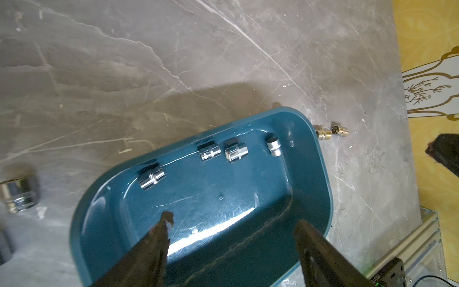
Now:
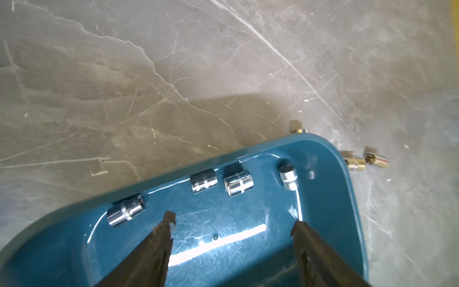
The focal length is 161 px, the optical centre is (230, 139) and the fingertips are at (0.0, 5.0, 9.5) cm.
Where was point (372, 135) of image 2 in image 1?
[336, 112]
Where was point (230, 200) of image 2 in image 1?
[230, 167]
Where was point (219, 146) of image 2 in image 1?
[218, 125]
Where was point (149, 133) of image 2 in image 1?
[162, 117]
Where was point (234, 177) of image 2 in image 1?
[233, 148]
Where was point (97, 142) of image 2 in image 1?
[121, 125]
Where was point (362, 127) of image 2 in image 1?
[328, 106]
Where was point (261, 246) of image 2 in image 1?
[256, 202]
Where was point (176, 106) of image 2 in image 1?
[182, 94]
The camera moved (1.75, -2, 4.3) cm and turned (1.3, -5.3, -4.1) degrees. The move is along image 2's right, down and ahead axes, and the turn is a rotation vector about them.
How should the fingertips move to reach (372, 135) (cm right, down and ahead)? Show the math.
In image 1: (336, 112)
Lens distortion: small
With the camera's turn undone = (336, 112) rotated by (-1.3, 5.3, 4.1) degrees = (360, 123)
Shift in x = 360 - 372 = -12 px
Pixels from centre = 360 - 230 = 130 px
Depth = (focal length * move right - pixels from centre * move ahead) / shift = (161 * 1.75 - 130 * 4.3) / (-12) = (281.75 - 559) / (-12) = -277.25 / (-12) = 23.1 cm
Right of the camera = (x - centre x) * depth / focal length = (372 - 230) * 23.1 / 161 = 20.4 cm
Down from the camera = (y - centre y) * depth / focal length = (135 - 139) * 23.1 / 161 = -0.6 cm
Offset = (right, down, depth) - fingertips = (20.4, -0.6, 23.1) - (0.0, 5.0, 9.5) = (20.4, -5.6, 13.6) cm
If I closed now, would that point be between the fingertips? no
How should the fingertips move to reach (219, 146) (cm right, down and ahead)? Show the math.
In image 1: (218, 125)
Lens distortion: small, but non-square pixels can throw off triangulation
Estimated depth ~ 17.3 cm
Right of the camera = (x - centre x) * depth / focal length = (219 - 230) * 17.3 / 161 = -1.2 cm
Down from the camera = (y - centre y) * depth / focal length = (146 - 139) * 17.3 / 161 = 0.8 cm
Offset = (right, down, depth) - fingertips = (-1.2, 0.8, 17.3) - (0.0, 5.0, 9.5) = (-1.2, -4.2, 7.8) cm
If I closed now, would that point be between the fingertips? no
